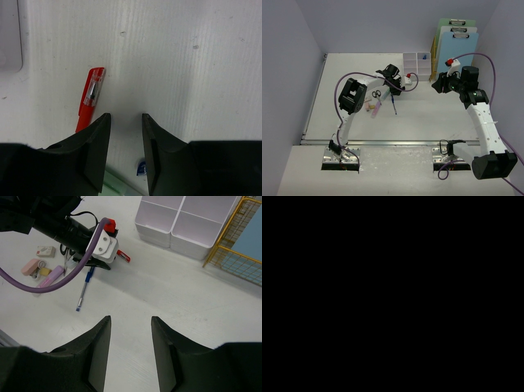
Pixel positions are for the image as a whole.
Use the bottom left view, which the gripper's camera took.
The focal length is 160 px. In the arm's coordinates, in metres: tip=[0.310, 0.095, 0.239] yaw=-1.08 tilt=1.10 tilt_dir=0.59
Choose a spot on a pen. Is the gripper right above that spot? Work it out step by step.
Pen: pixel (85, 286)
Spot straight below the gripper: (152, 330)
Error right in the image ≈ -0.179 m
Error up in the image ≈ 0.123 m
Image right, in the arm's axes = (cos(yaw), sin(yaw)) = (cos(-1.08), sin(-1.08)) = (0.471, -0.882)
Image up, in the arm's axes = (-sin(yaw), cos(yaw)) = (0.882, 0.471)
Move = error right * image right + error up * image up = -0.179 * (0.471, -0.882) + 0.123 * (0.882, 0.471) = (0.024, 0.216) m
New position = tip + move = (0.310, 0.095) + (0.024, 0.216) = (0.334, 0.311) m
Distance to move = sqrt(0.024^2 + 0.216^2) = 0.217 m
Lined up (within 0.02 m)? 0.217 >= 0.02, so no
